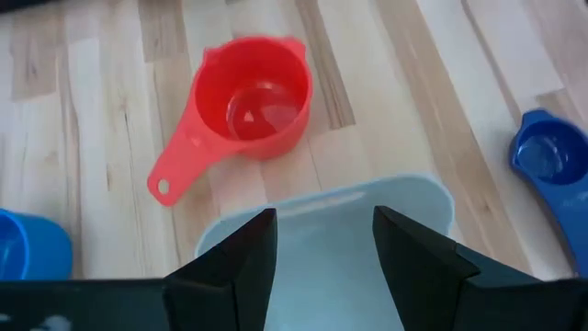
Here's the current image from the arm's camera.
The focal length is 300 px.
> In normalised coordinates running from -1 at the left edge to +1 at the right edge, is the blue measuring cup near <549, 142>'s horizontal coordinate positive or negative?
Positive.
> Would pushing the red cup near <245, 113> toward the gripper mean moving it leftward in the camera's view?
No.
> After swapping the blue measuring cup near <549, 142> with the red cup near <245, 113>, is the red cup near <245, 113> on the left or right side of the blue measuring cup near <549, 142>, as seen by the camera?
Right.
